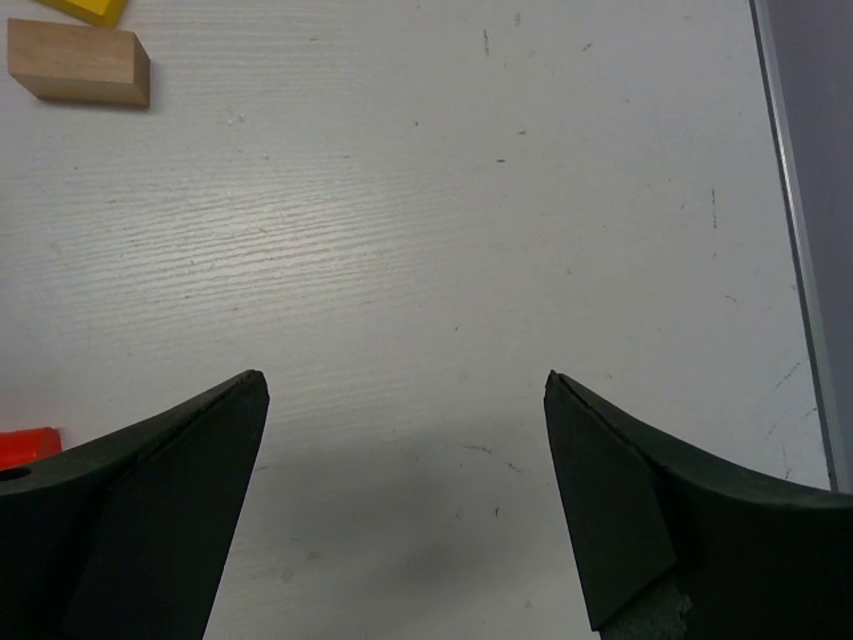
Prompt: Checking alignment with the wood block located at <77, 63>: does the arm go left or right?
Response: left

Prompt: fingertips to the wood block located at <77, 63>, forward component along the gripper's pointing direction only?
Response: 15.1 cm

